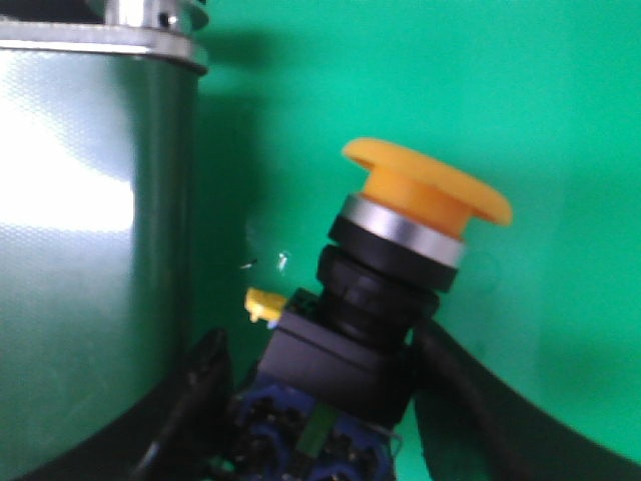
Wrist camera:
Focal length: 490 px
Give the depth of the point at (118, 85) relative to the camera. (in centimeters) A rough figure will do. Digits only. 11
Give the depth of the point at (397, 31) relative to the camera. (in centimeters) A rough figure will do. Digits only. 16
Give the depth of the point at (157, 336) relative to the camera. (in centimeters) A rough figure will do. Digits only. 12
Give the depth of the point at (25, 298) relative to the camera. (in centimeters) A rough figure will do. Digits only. 11
